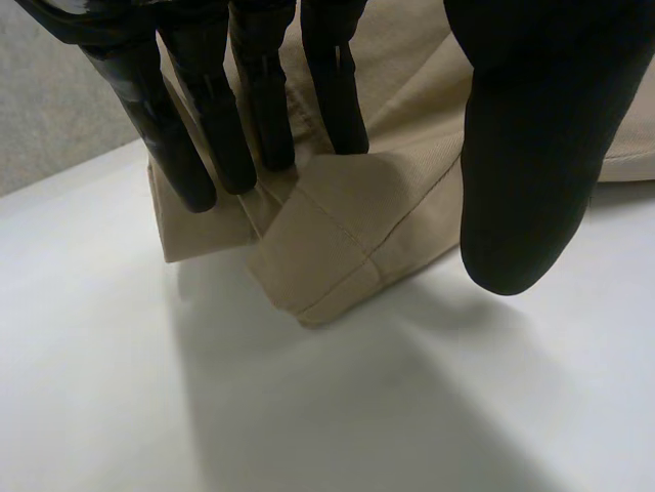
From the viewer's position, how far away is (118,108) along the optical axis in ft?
1.772

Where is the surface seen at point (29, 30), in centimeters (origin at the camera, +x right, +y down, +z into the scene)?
(-35.5, -26.0, 47.3)

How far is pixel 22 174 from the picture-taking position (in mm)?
523

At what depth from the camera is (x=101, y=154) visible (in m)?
0.549

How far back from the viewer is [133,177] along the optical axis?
471 millimetres

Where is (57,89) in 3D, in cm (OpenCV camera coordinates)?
(-34.4, -20.3, 50.5)

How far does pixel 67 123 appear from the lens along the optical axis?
52.3 cm

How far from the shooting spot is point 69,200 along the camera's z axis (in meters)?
0.463

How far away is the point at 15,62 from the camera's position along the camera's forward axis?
1.572ft

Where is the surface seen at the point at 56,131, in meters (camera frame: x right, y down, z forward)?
(-0.356, -0.154, 0.522)

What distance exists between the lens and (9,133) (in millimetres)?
503

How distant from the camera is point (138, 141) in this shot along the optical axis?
0.552 metres
